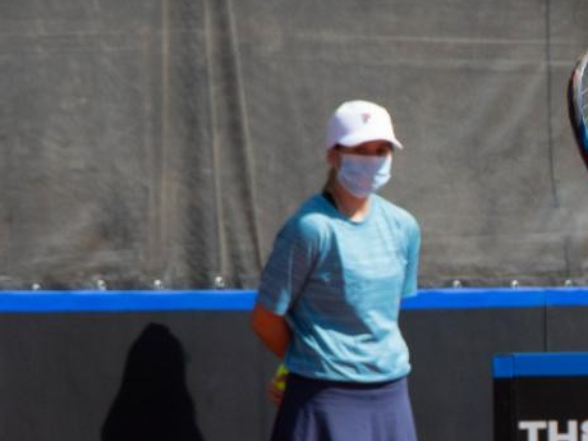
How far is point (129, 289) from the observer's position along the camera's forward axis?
1457cm

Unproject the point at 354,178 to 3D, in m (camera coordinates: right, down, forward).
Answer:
(0.20, -0.14, 14.22)

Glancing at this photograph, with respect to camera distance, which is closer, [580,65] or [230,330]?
[580,65]

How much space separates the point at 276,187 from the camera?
15.1m

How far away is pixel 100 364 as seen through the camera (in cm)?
1406

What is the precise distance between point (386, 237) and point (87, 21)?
1.21m

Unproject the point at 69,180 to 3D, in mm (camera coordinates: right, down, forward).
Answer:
(-737, -130, 14399)

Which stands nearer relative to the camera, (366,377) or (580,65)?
(580,65)

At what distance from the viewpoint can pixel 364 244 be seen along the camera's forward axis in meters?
14.2

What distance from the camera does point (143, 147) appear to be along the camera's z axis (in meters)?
14.6

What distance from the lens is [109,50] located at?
14.4 m

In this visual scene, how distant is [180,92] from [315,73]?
663 mm

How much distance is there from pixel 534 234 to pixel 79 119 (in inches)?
87.3

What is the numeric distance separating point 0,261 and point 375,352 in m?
1.25

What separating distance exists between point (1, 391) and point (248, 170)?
1639mm

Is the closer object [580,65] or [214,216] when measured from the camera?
[580,65]

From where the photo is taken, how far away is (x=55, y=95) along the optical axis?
14.3 m

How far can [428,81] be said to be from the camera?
1555 cm

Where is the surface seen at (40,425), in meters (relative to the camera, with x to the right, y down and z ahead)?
(-0.80, 0.65, 13.87)

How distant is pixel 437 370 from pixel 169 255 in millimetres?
1145

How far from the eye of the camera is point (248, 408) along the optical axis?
14.6 meters
